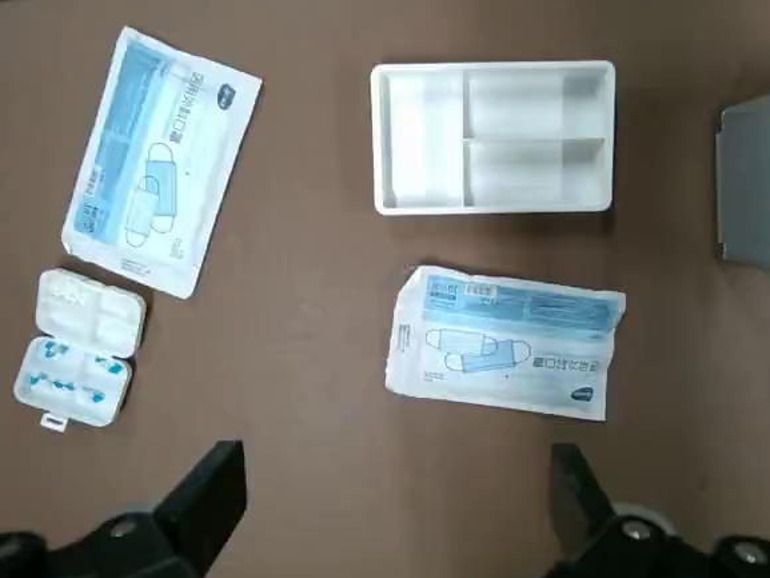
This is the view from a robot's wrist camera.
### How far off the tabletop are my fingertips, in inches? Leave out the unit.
16.0

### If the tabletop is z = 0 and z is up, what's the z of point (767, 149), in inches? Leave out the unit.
3.6

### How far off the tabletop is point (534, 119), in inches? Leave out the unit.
0.0

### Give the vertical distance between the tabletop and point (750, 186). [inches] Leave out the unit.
2.6

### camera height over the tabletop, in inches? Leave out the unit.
21.8

